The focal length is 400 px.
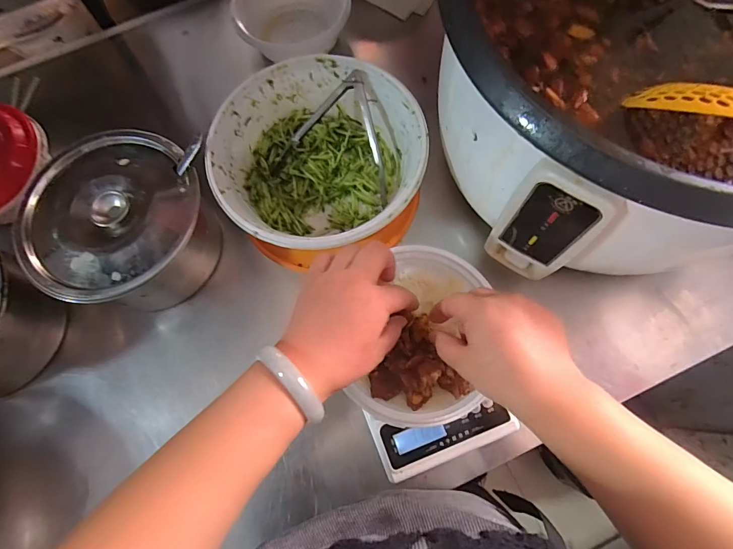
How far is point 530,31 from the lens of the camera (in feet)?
1.25

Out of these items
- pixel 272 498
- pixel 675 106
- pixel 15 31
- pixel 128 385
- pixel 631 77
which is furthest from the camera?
pixel 15 31

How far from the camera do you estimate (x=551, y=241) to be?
0.36m

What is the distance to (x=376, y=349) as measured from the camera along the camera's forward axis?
30.7 cm

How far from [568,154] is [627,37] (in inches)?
8.20

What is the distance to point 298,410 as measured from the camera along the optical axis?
271mm

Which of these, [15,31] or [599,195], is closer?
[599,195]

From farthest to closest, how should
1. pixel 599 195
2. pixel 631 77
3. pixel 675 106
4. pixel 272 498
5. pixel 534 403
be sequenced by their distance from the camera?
pixel 272 498, pixel 631 77, pixel 675 106, pixel 599 195, pixel 534 403

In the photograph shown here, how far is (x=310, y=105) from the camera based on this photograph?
530 mm

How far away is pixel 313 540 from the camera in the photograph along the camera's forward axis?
0.942 ft

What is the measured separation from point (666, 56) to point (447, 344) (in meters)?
0.34

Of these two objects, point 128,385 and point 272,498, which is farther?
point 128,385

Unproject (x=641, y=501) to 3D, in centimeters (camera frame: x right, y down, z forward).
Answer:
(15.6, 12.9, 22.9)

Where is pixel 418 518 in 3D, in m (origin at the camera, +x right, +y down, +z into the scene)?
(0.035, 0.165, 0.272)

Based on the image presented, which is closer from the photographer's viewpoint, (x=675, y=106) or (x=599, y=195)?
(x=599, y=195)

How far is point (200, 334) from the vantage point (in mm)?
498

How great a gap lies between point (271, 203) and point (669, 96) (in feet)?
1.35

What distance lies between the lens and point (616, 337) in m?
0.48

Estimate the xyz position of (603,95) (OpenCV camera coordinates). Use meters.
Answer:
(0.211, -0.159, 0.358)

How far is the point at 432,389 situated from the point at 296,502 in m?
0.20

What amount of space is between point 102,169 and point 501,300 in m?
0.44

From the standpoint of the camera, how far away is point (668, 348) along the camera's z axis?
0.47 m

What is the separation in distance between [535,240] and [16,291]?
529 millimetres
